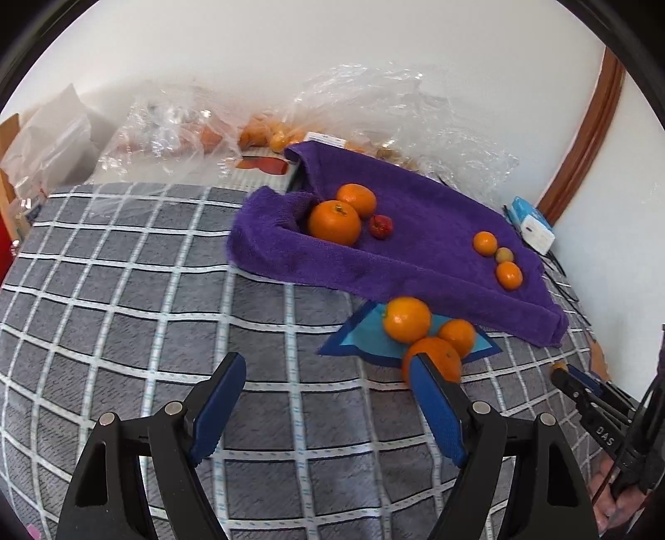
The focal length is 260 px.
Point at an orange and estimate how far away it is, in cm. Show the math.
Location: (407, 317)
Edges: (399, 342), (414, 297)
Size in pixels = √((414 - 399)² + (342 - 297)²) = 47 px
Actual size ≈ 3.1 cm
Depth = focal length × actual size / size in pixels = 260 × 3.1 / 47 = 17.1 cm
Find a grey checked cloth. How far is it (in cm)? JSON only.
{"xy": [119, 312], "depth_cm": 12.5}
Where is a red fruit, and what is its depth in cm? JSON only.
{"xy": [379, 225], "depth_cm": 22.9}
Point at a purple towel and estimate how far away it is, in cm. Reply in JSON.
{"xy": [428, 209], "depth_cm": 32.5}
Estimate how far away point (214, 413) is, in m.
0.073
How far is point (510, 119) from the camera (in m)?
0.353
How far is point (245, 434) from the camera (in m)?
0.109
